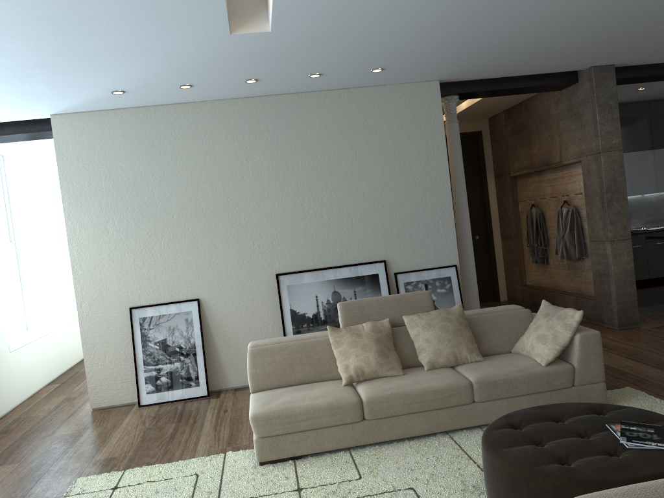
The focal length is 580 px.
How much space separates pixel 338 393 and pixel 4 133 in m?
4.49

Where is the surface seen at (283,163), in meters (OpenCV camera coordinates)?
(-0.51, -0.90, 6.02)

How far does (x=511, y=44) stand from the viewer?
203 inches

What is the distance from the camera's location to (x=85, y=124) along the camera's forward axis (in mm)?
5760

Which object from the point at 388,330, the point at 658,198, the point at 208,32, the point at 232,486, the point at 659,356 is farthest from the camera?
the point at 658,198

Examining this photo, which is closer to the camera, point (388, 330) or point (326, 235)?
point (388, 330)

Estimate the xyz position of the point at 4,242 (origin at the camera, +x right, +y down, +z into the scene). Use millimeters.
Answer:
(-4222, -88, 7422)

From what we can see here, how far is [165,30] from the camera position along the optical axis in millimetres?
3846

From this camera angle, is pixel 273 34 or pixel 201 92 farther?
pixel 201 92

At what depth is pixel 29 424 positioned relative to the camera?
5.59 m

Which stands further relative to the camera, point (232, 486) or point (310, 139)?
point (310, 139)

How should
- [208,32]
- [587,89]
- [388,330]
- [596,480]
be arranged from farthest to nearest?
[587,89]
[388,330]
[208,32]
[596,480]

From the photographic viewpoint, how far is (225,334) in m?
5.99

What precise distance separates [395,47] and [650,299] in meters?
5.73

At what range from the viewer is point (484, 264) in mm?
9480

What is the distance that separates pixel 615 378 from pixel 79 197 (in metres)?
5.28

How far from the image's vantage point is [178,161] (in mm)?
5885

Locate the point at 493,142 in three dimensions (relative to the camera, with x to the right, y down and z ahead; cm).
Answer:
(260, -171, 927)

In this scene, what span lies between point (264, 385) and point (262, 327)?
5.59 ft

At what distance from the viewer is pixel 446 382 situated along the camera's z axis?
406cm

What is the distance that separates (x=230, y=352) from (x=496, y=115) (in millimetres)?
5695

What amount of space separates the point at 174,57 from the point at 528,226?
588 centimetres

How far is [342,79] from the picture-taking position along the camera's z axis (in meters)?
5.70
